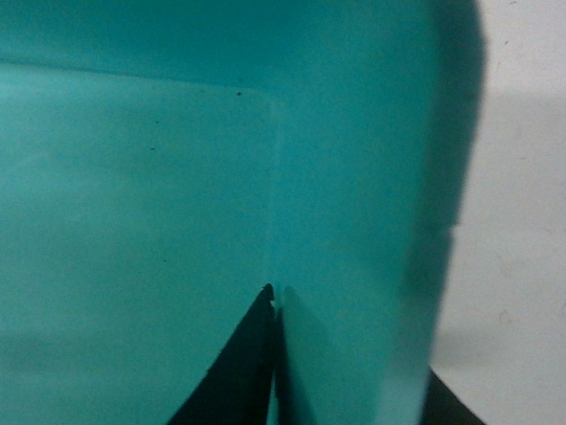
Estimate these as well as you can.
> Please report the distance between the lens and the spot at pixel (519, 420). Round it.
15 cm
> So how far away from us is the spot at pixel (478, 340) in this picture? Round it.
14 cm
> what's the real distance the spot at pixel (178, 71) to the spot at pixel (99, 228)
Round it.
5 cm
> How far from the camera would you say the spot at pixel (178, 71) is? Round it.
12 cm
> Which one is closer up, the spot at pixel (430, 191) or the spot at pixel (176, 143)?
The spot at pixel (430, 191)
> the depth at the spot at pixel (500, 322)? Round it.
14 cm
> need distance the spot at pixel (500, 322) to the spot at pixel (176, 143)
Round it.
12 cm
